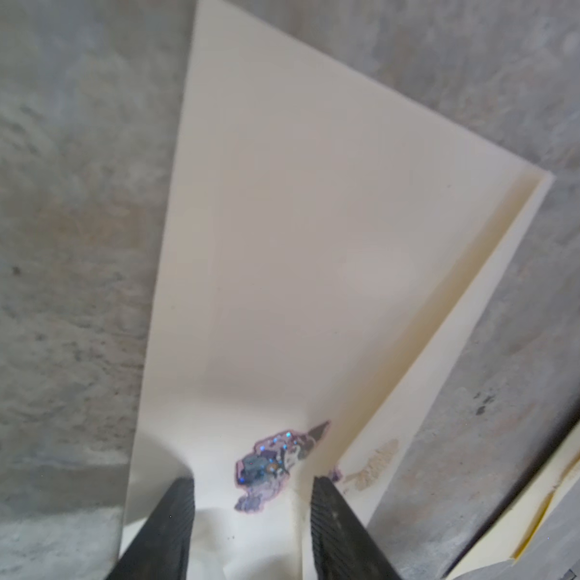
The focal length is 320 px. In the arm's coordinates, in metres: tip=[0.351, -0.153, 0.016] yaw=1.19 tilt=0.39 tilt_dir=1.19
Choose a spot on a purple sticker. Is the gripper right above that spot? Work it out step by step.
Purple sticker: pixel (261, 472)
Spot straight below the gripper: (238, 467)
Offset right in the image ~ 0.008 m
Offset up in the image ~ -0.006 m
Image right, in the arm's axes = (cos(yaw), sin(yaw)) = (cos(1.19), sin(1.19)) = (0.372, 0.928)
Image up, in the arm's axes = (-sin(yaw), cos(yaw)) = (-0.928, 0.372)
Move = offset right * image right + offset up * image up = 0.008 * (0.372, 0.928) + (-0.006) * (-0.928, 0.372) = (0.009, 0.005) m
Target = tip + move = (0.351, -0.153) + (0.009, 0.005) = (0.360, -0.148) m
Distance to move = sqrt(0.009**2 + 0.005**2) = 0.010 m
Lined up (within 0.02 m)? 0.010 < 0.02, so yes
